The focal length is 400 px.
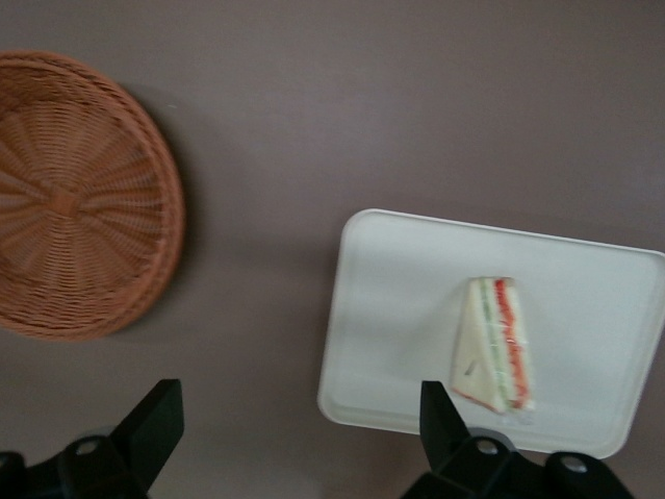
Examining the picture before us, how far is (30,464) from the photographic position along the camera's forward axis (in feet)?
1.72

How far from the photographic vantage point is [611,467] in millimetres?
499

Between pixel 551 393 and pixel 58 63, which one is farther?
pixel 551 393

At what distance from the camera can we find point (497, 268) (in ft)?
1.50

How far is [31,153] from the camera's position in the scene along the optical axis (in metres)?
0.44

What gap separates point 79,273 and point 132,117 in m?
0.20

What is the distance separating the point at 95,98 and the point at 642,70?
0.56 m

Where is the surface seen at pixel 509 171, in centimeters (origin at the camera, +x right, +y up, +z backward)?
(19.3, 8.5, -43.9)

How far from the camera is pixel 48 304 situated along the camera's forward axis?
0.46m

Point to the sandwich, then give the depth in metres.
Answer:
(497,344), 0.411 metres

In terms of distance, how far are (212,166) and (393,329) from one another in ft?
0.91

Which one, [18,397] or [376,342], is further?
[18,397]

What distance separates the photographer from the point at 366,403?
0.49 metres

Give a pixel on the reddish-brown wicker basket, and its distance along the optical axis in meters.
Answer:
[73,199], 0.446 meters

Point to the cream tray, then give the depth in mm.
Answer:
(394,312), 470 mm

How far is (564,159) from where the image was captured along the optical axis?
1.428 ft

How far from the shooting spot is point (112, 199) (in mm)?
444

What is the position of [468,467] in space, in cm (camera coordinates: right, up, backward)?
(3.2, -5.2, -9.5)

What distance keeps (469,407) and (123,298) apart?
1.398ft

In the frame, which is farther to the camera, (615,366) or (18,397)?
(18,397)
